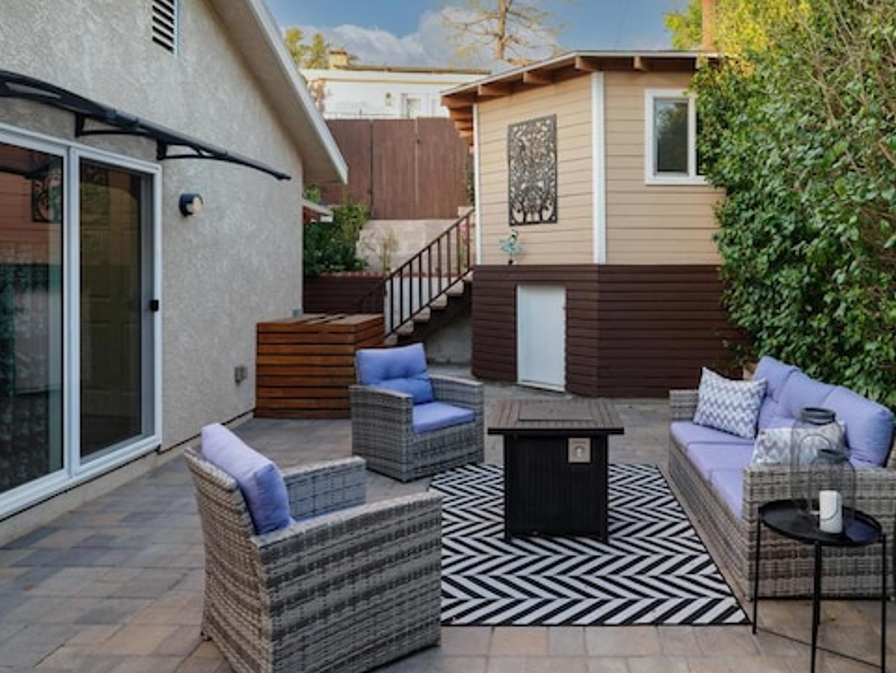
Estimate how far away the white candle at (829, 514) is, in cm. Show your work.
Edges: (829, 489), (831, 535)
Actual span ≈ 17.5 cm
Span in pixels = √((831 − 829)² + (535 − 489)²) = 46 px
Focal length ≈ 750 px
Depth = focal length × actual span / span in pixels = 750 × 17.5 / 46 = 285.3 cm
